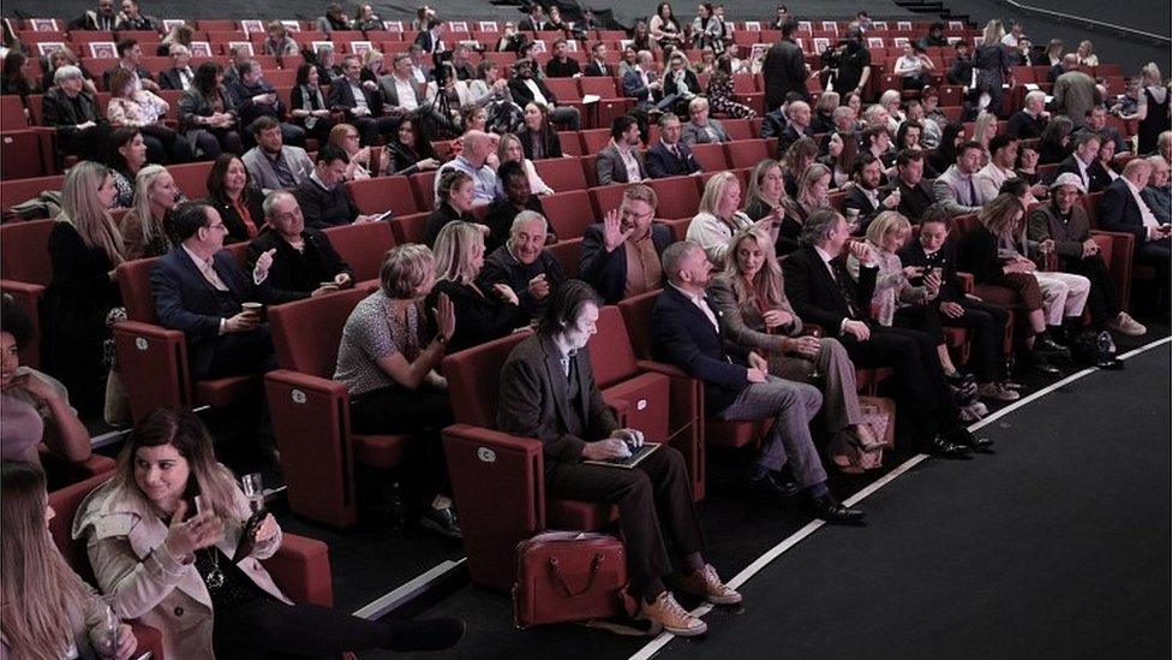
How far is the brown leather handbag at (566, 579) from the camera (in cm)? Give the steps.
Edges: (512, 599), (633, 599)
Real size ≈ 32.4 cm
Size in the image = 633 - 512 = 121 px
Focal length ≈ 1200 px
Distance from the camera = focal length * real size / size in the image = 1200 * 32.4 / 121 = 321.3 cm
